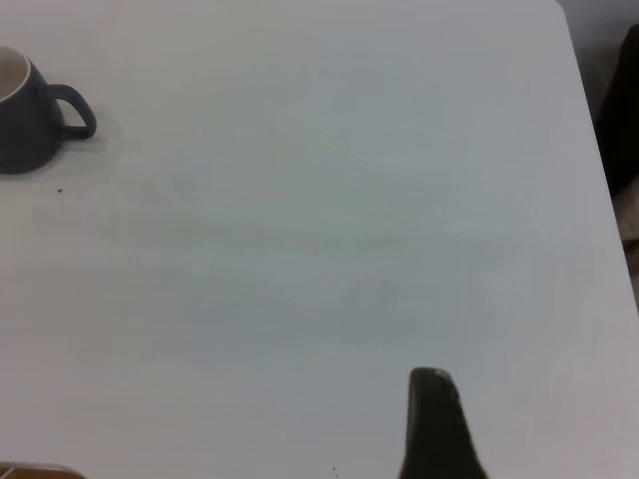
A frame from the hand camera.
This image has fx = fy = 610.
distance from the spot at pixel (573,365) to the spot at pixel (247,227) (cm) = 28.9
depth at the spot at pixel (473,180) (cm) = 56.2
more remote of the spot at pixel (573,365) and the spot at pixel (580,110) = spot at pixel (580,110)
